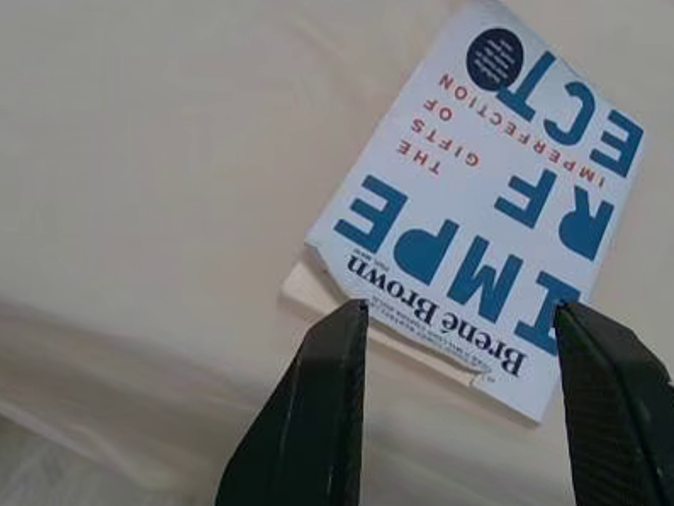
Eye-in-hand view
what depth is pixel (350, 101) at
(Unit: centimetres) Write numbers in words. forty-one centimetres
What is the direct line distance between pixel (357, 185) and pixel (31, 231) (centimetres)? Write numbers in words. seventeen centimetres
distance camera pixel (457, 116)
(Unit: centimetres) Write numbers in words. thirty-eight centimetres
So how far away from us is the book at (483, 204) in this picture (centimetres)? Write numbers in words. thirty-six centimetres
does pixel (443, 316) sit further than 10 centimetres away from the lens yes
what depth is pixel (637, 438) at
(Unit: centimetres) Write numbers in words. seven centimetres
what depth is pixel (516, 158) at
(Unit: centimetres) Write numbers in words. thirty-eight centimetres
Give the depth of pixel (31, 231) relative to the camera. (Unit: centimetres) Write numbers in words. thirty-eight centimetres
